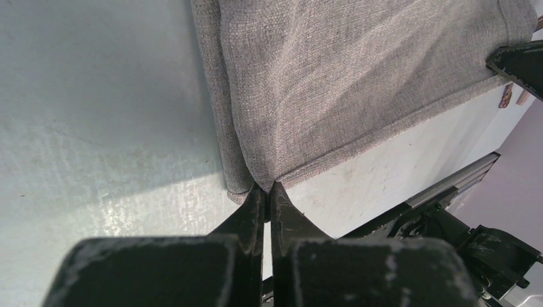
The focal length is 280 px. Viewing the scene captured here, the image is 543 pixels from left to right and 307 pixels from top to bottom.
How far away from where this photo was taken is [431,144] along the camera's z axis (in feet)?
1.067

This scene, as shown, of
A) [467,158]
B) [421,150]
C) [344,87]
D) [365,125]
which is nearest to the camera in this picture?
[344,87]

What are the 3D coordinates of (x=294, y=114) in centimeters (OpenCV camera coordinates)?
(1.2, -2.2, 14.9)

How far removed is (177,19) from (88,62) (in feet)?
0.107

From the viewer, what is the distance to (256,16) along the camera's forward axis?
0.104 meters

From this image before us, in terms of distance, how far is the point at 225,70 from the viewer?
0.378ft

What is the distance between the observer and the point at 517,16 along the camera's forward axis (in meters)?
0.213

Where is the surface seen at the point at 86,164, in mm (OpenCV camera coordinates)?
(-72, 4, 105)

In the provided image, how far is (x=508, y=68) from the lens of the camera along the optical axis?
0.652 feet

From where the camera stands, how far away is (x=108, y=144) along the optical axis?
0.106 metres

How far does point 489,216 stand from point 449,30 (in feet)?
2.242

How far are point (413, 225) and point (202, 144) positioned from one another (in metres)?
0.431

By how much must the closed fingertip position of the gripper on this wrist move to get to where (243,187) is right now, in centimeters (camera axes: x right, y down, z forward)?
(-1.5, 0.1, 0.5)

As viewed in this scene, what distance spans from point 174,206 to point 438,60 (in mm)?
205

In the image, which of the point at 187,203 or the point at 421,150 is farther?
the point at 421,150

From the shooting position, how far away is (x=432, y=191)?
17.71 inches

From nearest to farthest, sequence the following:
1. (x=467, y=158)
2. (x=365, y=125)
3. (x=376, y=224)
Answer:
1. (x=365, y=125)
2. (x=376, y=224)
3. (x=467, y=158)

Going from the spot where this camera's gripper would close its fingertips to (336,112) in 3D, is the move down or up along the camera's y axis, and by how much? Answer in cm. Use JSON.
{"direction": "up", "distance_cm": 4.4}

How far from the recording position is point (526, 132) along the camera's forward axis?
590 millimetres

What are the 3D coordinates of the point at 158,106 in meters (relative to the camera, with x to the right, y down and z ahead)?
(-0.046, -0.019, 0.109)

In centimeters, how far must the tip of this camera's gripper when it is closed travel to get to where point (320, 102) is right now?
5.6

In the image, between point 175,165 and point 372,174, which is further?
point 372,174

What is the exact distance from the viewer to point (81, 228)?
0.119 meters

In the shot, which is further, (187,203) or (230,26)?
(187,203)

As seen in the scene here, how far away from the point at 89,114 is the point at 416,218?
0.473 meters

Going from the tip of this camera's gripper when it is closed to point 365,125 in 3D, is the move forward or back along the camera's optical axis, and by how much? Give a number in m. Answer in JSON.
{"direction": "forward", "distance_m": 0.039}

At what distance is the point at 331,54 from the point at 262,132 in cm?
5.7
